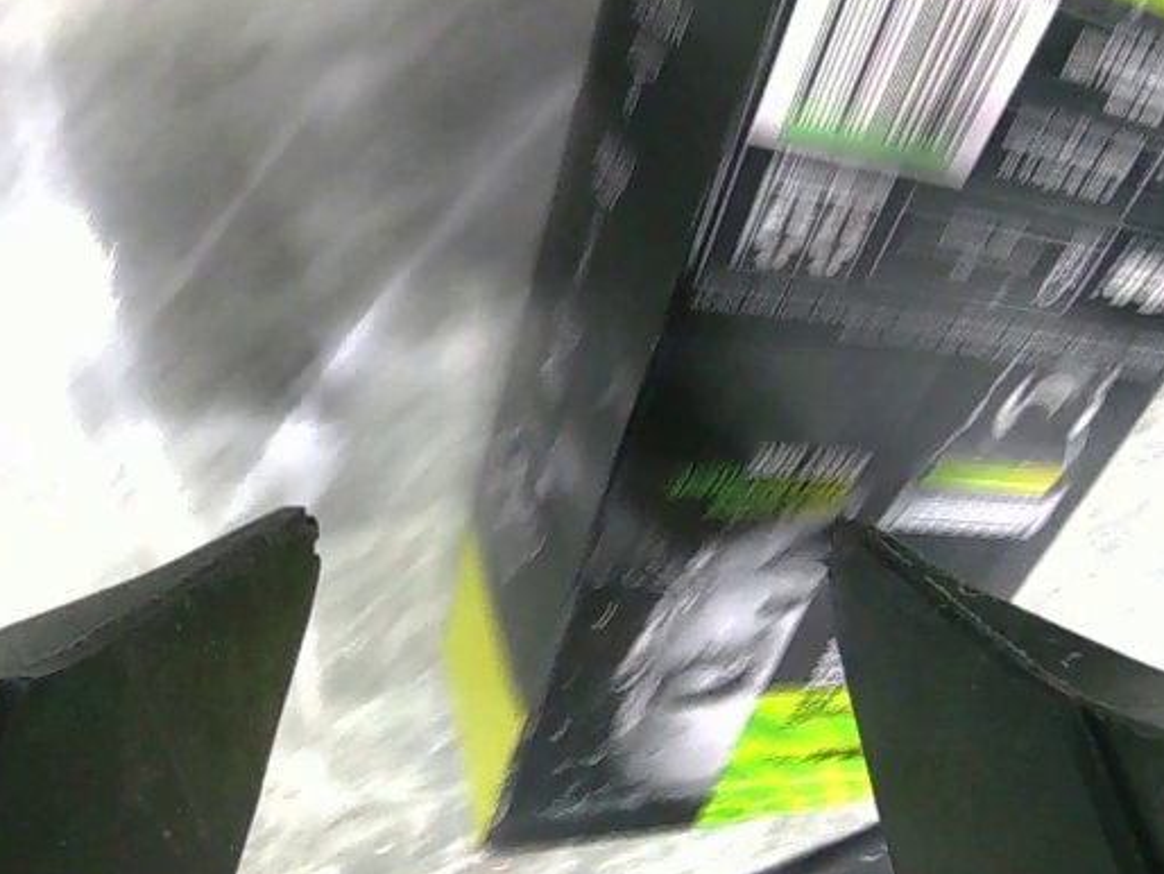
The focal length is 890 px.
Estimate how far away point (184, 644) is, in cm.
10.3
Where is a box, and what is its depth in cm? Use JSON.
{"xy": [929, 157], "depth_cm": 10.8}
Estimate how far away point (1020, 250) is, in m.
0.122
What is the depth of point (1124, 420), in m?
0.154
